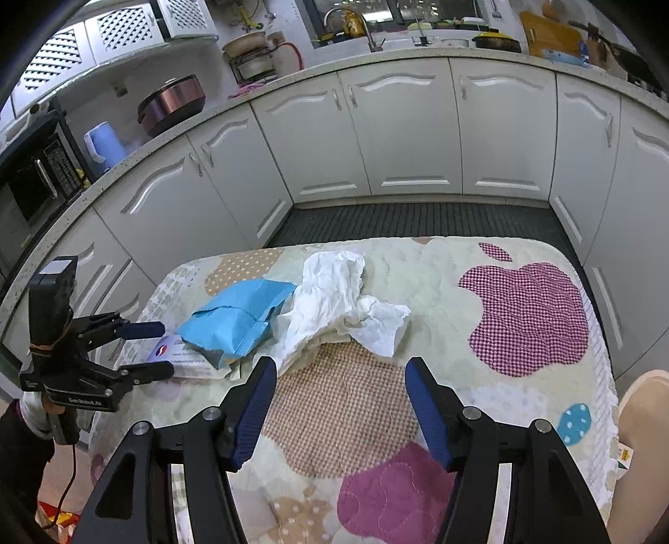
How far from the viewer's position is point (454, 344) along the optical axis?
0.581ft

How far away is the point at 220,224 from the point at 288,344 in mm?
911

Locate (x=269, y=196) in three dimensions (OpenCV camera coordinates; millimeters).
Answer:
(-337, -502, 1189)

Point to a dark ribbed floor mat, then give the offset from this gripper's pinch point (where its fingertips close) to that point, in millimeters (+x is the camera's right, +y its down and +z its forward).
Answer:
(418, 221), offset (361, -375, 946)

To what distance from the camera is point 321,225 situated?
1247 millimetres

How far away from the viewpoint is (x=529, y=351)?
0.492 feet

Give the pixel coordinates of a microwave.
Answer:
[33, 179]

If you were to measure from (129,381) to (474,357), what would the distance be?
10.72 inches

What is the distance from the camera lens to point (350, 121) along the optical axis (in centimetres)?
93.4

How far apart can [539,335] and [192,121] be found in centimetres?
108.5

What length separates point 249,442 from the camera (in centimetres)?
7.3

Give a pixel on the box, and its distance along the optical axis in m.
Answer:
(183, 356), 0.213 m

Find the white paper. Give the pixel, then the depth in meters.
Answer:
[338,297], 0.194 meters

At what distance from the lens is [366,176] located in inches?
45.33

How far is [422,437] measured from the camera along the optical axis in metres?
0.141

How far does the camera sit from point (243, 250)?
106.2 centimetres

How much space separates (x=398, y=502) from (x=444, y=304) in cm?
15.4

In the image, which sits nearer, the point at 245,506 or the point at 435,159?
the point at 245,506

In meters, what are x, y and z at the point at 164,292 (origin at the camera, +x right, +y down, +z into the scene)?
(-0.276, -0.009, 0.350)

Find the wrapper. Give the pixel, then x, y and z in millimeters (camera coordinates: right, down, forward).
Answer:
(238, 314), at (-71, 12, 176)

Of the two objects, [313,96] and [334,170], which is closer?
[313,96]
